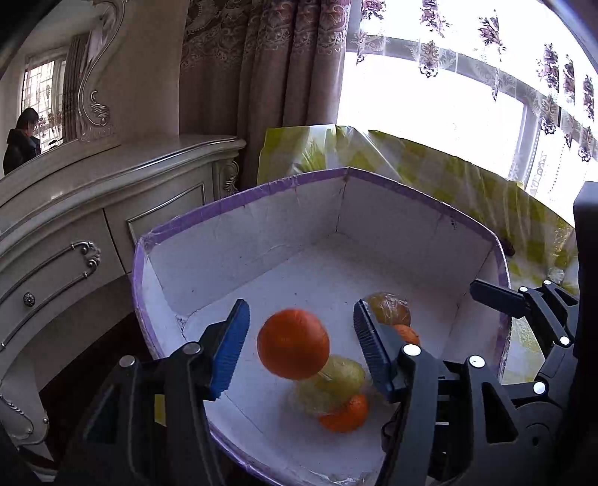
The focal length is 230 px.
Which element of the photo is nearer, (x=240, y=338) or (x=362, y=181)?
(x=240, y=338)

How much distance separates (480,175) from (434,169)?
0.13 m

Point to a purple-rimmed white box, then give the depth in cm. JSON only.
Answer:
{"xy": [239, 202], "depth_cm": 22.5}

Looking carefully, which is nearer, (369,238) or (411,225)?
(411,225)

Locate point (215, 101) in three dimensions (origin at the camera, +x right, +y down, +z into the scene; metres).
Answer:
(-0.260, -0.451, 0.569)

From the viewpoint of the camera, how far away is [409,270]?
1.068 ft

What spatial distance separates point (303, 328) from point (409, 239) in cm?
25.7

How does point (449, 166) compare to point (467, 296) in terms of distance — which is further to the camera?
point (449, 166)

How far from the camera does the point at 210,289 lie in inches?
9.44

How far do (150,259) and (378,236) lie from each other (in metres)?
0.31

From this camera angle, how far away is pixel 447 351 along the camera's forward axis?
201mm

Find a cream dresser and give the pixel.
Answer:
[74, 209]

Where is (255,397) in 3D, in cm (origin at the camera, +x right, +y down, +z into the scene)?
(-3.9, 13.2, 16.9)

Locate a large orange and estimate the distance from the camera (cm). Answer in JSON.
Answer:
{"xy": [293, 350], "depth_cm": 11.1}

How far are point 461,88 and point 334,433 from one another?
770 mm

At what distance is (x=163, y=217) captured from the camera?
0.40 metres

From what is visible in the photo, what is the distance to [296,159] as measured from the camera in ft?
0.93

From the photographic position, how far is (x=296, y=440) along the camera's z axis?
14.0cm

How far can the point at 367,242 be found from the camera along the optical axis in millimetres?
362

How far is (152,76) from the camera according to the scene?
0.51 m
